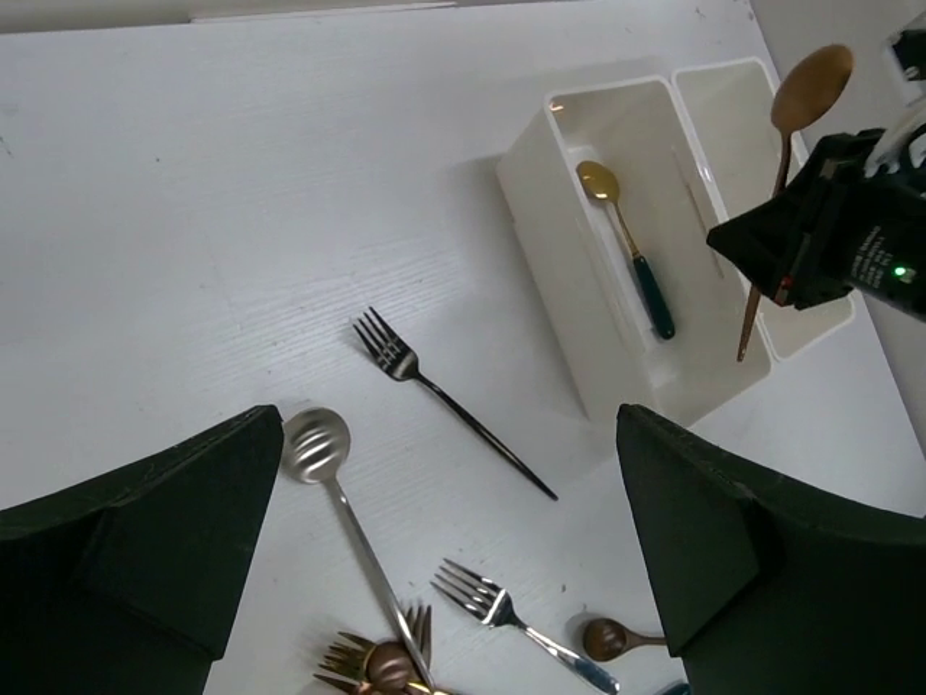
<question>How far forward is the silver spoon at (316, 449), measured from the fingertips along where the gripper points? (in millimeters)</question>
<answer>100 mm.</answer>
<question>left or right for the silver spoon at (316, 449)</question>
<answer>Left.</answer>
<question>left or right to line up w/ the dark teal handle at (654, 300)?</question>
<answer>Right.</answer>
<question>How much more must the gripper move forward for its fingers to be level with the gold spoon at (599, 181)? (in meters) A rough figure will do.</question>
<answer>0.37 m.</answer>
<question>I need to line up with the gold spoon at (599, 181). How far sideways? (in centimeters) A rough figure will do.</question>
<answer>Right: 13 cm.</answer>
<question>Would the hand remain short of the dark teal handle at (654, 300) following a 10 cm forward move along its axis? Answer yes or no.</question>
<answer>Yes.</answer>
